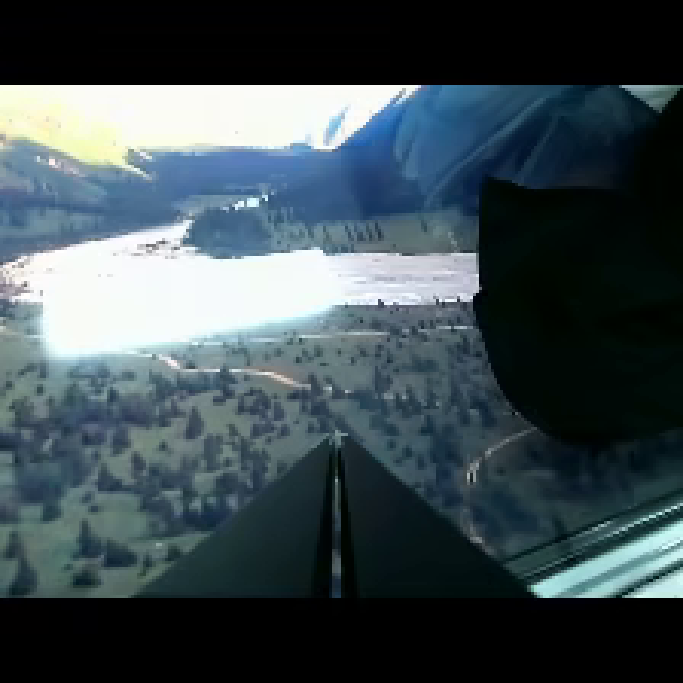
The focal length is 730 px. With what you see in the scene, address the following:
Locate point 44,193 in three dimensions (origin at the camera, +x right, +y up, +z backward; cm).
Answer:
(-21.7, 12.7, -58.0)

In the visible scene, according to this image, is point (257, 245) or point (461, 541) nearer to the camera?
point (461, 541)

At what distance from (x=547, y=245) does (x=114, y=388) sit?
0.413 m

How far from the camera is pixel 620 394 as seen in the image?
0.675 m

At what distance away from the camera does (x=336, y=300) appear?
64.4cm

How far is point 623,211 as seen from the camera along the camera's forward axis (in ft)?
2.399

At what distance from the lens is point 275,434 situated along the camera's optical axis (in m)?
0.581

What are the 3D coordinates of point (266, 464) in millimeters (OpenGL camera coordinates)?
(-40, -87, -570)

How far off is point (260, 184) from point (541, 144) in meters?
0.344

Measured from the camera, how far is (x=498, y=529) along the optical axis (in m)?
0.629

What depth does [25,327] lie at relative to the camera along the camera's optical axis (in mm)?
540

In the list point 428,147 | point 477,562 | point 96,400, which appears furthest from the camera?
point 428,147

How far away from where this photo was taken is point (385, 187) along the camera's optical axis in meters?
0.706

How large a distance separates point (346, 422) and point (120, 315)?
0.659 ft

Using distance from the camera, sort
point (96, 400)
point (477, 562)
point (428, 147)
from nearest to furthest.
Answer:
point (477, 562) < point (96, 400) < point (428, 147)

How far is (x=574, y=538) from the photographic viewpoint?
2.135 ft

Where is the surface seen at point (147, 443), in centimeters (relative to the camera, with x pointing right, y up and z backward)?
(-12.6, -6.7, -54.3)

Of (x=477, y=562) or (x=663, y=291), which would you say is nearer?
(x=477, y=562)

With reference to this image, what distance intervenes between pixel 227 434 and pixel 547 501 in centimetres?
29.9

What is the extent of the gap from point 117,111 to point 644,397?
0.540m

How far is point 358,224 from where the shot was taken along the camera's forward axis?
0.680 meters

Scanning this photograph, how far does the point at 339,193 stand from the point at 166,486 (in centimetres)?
31.7
